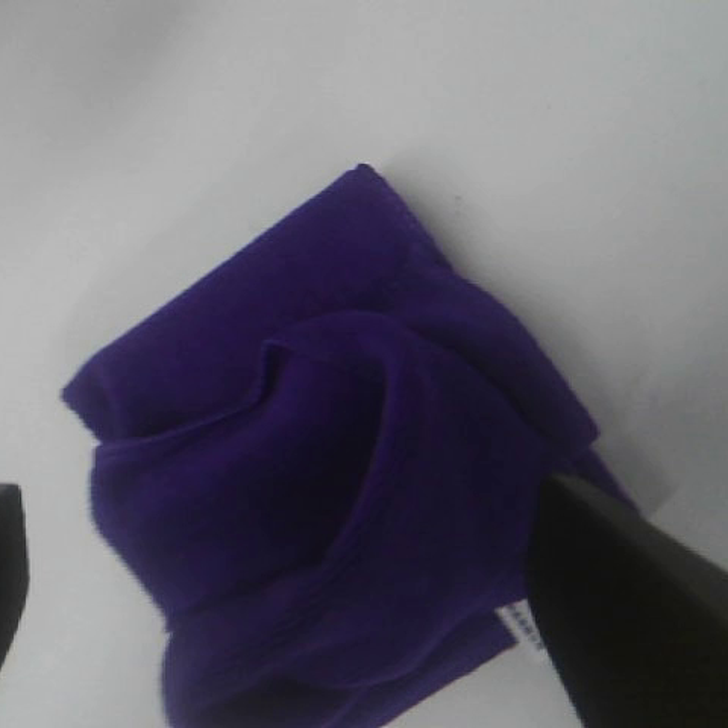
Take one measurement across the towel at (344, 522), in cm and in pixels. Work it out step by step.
Actual span ≈ 13.0 cm
Edges: (180, 294), (458, 679)
Span in pixels = √((458 - 180)² + (679 - 294)²) = 475 px
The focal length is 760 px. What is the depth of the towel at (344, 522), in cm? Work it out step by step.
Distance from the camera = focal length × actual span / span in pixels = 760 × 13.0 / 475 = 20.8 cm
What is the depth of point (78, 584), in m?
0.24
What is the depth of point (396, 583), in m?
0.19
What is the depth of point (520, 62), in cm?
22.1
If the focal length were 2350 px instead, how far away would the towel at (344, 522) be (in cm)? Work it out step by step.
Distance from the camera = focal length × actual span / span in pixels = 2350 × 13.0 / 475 = 64.3 cm
